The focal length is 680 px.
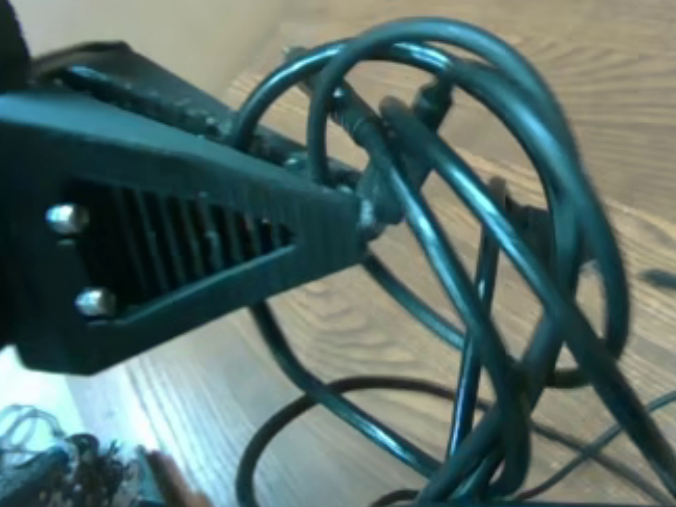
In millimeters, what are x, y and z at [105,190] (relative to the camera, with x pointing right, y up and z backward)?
(-49, 14, -151)

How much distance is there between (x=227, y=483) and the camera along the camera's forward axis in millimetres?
546

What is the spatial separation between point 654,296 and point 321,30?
0.615 metres

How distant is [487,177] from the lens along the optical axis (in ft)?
1.717

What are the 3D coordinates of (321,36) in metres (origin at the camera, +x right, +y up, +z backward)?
(-0.018, 0.277, -0.859)

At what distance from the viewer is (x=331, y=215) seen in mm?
142

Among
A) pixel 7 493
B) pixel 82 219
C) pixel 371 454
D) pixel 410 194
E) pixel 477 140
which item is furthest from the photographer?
pixel 477 140

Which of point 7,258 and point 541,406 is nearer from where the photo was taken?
point 7,258

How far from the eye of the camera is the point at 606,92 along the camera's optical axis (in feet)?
1.590

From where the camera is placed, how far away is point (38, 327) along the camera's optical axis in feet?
0.534

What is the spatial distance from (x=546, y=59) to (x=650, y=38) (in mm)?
91

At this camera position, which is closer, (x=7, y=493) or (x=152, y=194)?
(x=7, y=493)

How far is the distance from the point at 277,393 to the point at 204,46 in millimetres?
573

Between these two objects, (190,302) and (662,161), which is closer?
(190,302)

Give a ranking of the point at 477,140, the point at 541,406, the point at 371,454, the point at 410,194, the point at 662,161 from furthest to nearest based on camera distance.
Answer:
the point at 477,140 → the point at 371,454 → the point at 662,161 → the point at 541,406 → the point at 410,194

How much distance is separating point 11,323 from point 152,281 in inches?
1.30

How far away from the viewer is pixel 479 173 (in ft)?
1.746

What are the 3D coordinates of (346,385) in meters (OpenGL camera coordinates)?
(0.008, -0.098, -0.512)

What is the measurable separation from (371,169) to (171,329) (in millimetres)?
59

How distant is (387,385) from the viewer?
48.4 centimetres

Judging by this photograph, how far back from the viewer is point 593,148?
0.466m

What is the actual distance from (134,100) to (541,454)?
0.310m

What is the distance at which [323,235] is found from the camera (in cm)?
14.4
